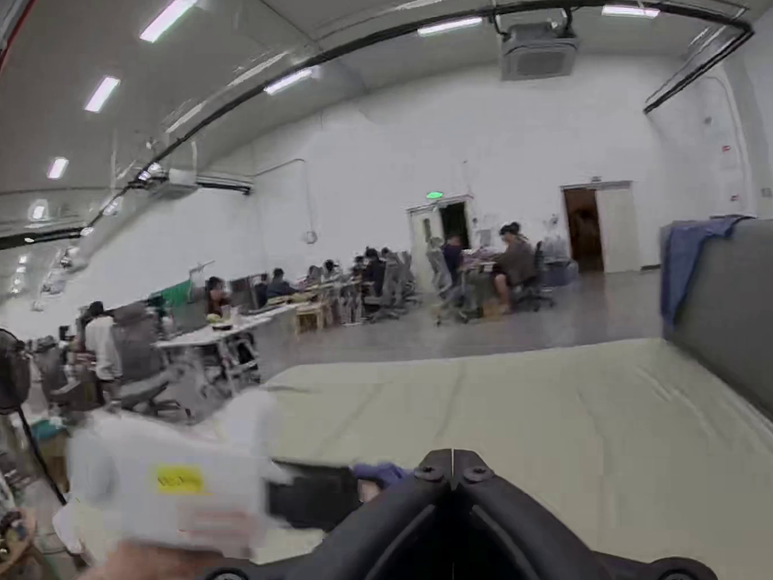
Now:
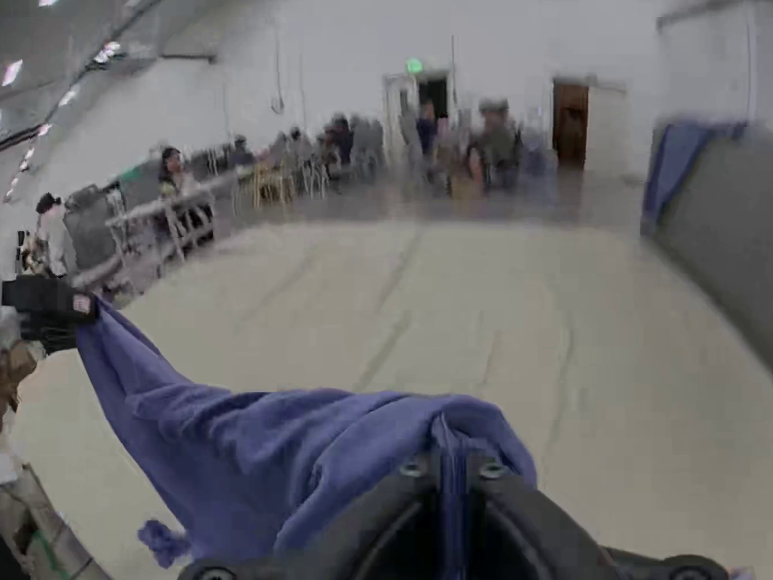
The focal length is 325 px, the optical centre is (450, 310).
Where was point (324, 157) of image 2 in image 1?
[358, 287]
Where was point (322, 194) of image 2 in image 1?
[358, 322]
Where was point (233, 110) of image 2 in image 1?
[269, 240]
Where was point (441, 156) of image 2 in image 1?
[469, 281]
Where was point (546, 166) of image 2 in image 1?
[568, 274]
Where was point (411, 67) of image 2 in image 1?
[432, 198]
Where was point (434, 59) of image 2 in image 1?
[452, 190]
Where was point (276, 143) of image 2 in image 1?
[312, 274]
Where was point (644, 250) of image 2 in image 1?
[665, 352]
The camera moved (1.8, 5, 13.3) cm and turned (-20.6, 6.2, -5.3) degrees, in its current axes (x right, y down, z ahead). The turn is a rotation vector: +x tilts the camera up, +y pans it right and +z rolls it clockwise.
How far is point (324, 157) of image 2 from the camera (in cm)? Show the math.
Match in image 1: (358, 287)
Lens distortion: too large to triangulate
Estimated depth ≈ 450.0 cm
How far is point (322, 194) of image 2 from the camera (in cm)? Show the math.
Match in image 1: (358, 322)
Lens distortion: too large to triangulate
Estimated depth ≈ 480.4 cm
